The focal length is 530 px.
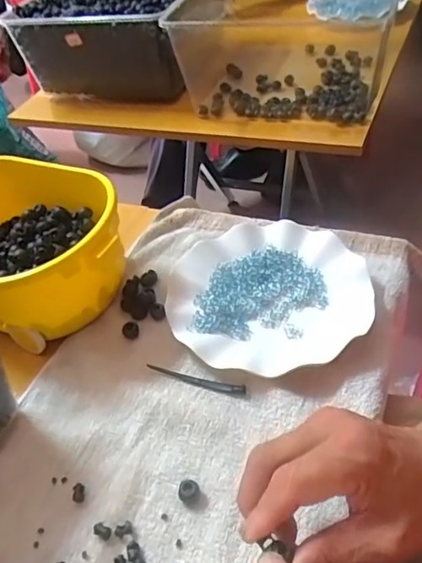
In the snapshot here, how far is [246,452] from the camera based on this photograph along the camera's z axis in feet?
1.299

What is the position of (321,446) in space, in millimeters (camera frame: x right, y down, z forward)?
(58, 88, 279)

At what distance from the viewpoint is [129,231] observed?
656mm

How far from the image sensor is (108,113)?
0.843 m

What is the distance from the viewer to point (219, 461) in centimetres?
39.4

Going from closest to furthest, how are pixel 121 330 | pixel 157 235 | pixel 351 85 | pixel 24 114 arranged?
pixel 121 330 < pixel 157 235 < pixel 351 85 < pixel 24 114

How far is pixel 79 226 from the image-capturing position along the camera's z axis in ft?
1.751

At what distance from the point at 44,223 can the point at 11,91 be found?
2.017m

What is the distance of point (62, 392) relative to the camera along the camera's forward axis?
17.85 inches

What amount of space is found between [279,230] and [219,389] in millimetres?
194

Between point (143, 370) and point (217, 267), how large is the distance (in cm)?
12.8

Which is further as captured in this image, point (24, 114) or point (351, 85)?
point (24, 114)

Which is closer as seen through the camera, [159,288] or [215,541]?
[215,541]

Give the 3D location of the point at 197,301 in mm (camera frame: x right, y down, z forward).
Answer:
(-14, 19, 497)

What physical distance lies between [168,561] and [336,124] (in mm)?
588

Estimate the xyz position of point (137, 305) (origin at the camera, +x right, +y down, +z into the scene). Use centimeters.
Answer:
(-7.0, 2.4, 50.2)

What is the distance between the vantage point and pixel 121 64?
32.35 inches

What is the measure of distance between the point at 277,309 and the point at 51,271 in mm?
203

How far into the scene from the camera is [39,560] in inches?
14.16

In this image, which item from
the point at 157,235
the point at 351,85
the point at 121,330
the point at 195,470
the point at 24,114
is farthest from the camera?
the point at 24,114

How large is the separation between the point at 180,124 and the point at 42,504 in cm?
57.1

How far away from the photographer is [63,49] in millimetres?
817

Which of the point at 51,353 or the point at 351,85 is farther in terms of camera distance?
the point at 351,85
